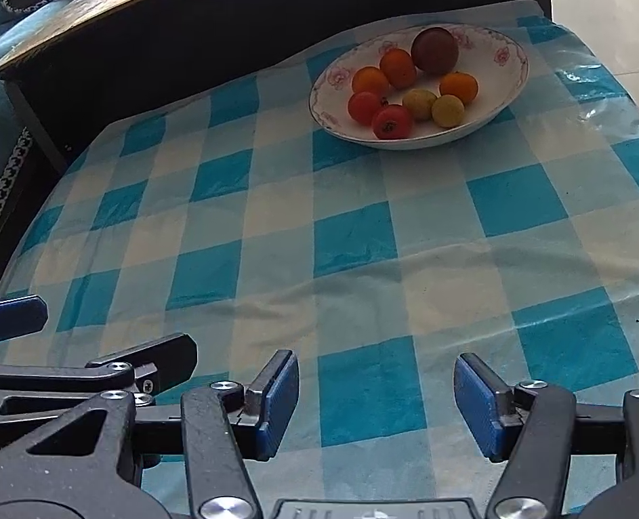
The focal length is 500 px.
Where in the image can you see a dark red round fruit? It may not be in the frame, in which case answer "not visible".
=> (434, 49)
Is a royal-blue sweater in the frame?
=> No
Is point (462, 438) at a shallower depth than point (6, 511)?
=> No
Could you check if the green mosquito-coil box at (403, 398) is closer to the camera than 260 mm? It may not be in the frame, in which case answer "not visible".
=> not visible
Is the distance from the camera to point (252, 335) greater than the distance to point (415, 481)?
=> Yes
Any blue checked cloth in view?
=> Yes
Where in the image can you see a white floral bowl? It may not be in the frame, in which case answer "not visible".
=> (501, 45)
